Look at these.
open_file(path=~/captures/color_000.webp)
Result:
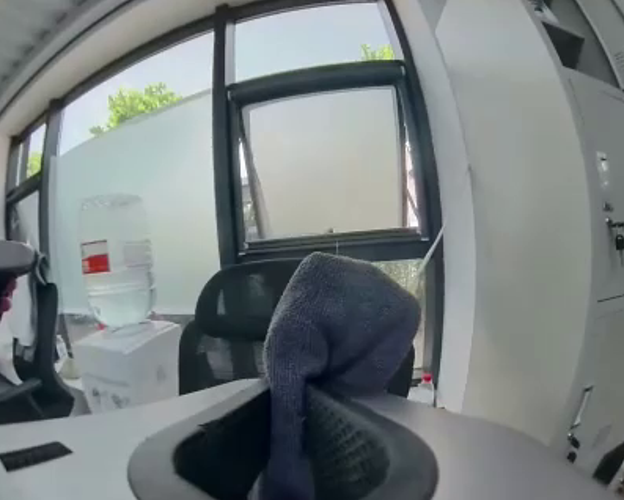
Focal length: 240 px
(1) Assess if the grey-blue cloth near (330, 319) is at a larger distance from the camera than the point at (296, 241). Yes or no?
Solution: No.
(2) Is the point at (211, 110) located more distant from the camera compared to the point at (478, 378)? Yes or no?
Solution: Yes.
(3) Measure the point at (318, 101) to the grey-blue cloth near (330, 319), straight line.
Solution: 1.369m.
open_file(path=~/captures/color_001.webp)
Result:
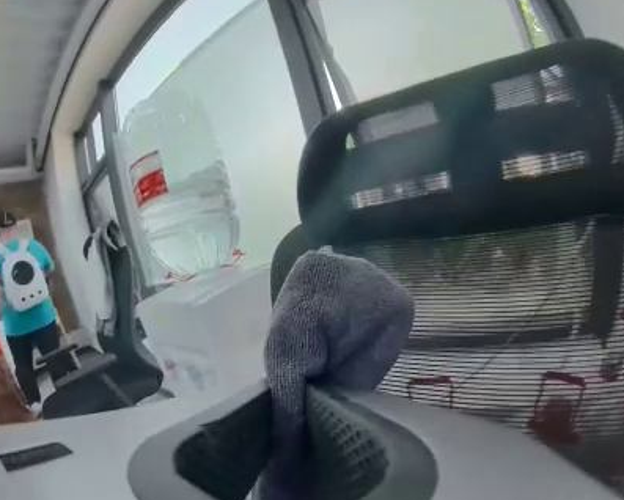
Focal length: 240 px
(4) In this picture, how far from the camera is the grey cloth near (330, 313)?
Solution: 0.098m.
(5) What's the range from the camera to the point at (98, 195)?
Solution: 1.902m.
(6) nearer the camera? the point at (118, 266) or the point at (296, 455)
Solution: The point at (296, 455).
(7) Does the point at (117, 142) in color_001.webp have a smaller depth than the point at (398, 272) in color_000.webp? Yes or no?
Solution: No.
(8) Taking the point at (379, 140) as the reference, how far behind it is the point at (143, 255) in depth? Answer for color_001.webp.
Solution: 1.390m.
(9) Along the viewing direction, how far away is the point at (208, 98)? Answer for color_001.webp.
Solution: 1.089m.
